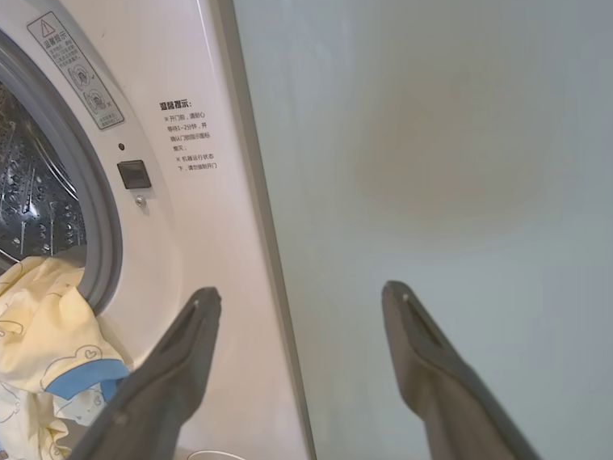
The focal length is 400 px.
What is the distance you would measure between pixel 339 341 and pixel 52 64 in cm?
30.6

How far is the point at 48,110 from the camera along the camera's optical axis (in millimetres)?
297

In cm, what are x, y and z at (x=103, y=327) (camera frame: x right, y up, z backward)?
(-21.9, -10.7, -41.9)

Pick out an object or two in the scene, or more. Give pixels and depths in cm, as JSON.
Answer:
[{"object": "pale green cabinet panel", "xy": [514, 199], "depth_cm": 24.7}]

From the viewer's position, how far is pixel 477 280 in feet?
0.92

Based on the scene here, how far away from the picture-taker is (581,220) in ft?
0.81

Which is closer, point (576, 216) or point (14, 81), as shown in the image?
point (576, 216)

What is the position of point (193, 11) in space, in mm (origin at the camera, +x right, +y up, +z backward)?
(-65, 125, -229)

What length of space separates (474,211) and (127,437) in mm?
242

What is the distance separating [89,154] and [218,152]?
12.3 centimetres

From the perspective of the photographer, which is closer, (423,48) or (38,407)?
(423,48)

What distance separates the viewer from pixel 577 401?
0.32 m

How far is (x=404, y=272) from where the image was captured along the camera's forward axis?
289mm

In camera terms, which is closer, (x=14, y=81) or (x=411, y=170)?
(x=411, y=170)

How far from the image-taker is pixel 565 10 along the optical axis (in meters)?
0.20

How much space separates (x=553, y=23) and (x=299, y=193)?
6.67 inches

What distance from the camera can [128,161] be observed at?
1.008ft

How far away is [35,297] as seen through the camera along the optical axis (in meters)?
0.42
